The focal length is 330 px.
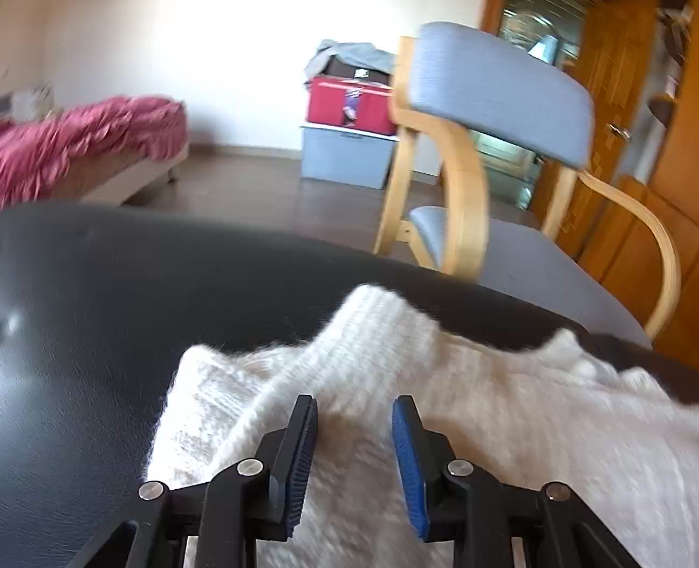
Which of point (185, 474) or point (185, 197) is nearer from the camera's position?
point (185, 474)

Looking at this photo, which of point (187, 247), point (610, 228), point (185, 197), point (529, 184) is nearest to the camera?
point (187, 247)

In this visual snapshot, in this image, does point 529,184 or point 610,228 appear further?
point 529,184

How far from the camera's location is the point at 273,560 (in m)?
0.076

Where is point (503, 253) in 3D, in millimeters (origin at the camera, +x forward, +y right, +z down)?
(523, 261, -56)

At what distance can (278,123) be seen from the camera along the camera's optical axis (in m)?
1.973

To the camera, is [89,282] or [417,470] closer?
[417,470]

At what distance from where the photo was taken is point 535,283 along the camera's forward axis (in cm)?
46.6

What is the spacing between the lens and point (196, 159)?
1.904 metres

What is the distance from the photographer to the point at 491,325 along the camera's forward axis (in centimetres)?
23.4

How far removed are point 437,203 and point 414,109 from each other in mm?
1424

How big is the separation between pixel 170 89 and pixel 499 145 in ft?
9.137

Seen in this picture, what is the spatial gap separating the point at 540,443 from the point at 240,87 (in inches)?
91.77

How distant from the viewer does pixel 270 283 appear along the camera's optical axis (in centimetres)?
22.8

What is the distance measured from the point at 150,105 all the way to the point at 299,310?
152.2cm

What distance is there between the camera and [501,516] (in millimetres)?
53

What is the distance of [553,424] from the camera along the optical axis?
0.138m

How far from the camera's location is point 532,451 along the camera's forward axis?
12.4cm

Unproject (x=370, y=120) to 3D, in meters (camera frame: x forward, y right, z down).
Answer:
(1.588, 0.105, -0.861)

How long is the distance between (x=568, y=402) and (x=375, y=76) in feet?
5.580

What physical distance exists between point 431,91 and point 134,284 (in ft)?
1.833

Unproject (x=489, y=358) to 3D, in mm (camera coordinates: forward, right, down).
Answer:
(168, 77, 40)

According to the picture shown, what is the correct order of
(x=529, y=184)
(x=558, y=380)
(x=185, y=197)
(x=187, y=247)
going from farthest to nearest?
1. (x=529, y=184)
2. (x=185, y=197)
3. (x=187, y=247)
4. (x=558, y=380)
